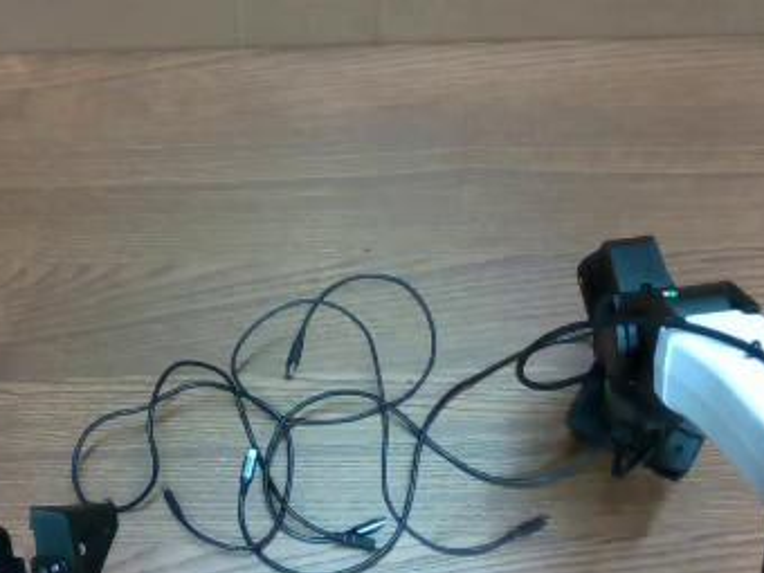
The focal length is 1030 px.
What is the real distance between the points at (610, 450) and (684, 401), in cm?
21.1
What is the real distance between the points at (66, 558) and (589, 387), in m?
0.51
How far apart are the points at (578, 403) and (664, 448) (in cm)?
7.5
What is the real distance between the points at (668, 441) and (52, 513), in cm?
52.7
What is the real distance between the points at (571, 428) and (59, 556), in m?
0.49
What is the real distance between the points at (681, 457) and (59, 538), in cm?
52.5
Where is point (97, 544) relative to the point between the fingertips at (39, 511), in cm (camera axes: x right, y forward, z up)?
3.9, -3.8, -1.3
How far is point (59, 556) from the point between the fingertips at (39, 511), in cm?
9.9
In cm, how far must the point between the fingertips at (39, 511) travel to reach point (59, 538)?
9.9
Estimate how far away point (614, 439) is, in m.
0.82
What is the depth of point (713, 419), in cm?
58.8
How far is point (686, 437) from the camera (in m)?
0.80
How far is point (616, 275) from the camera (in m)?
0.73
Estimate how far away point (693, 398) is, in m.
0.61
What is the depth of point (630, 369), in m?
0.68
